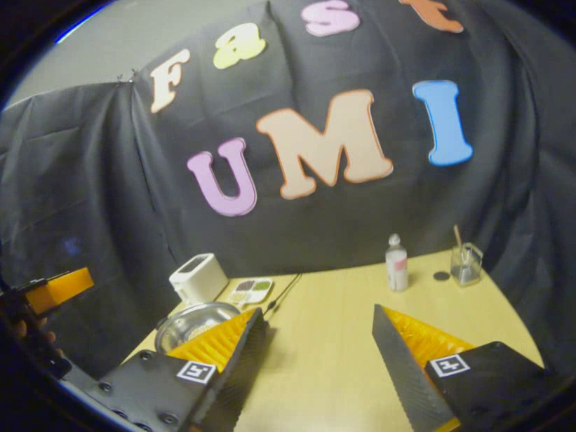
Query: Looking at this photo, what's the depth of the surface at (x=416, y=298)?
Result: 51.5 centimeters
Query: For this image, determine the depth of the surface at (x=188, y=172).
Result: 81.9 centimeters
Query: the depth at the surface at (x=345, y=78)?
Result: 58.2 centimeters
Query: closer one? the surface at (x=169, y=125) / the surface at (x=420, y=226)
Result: The surface at (x=420, y=226)
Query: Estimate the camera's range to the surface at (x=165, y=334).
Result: 48.6 centimeters
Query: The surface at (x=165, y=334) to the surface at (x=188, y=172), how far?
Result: 65.8 centimeters
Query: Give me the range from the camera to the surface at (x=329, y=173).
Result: 70.0 centimeters
